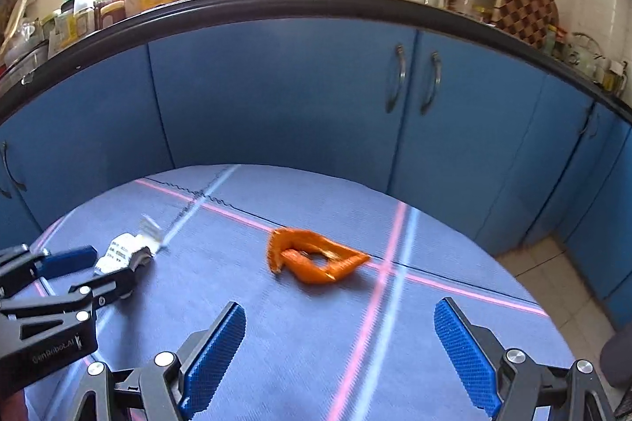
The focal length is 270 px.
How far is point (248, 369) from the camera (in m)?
0.126
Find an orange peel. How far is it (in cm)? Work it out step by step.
Location: (289, 246)
Edge pixels: (268, 245), (353, 270)
Span in pixels = sqrt((353 - 268)^2 + (270 - 245)^2) = 89 px
Actual span ≈ 5.6 cm
Distance from the camera = focal length * actual span / span in pixels = 270 * 5.6 / 89 = 17.0 cm
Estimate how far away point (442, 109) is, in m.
0.421
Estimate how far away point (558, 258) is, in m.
1.007
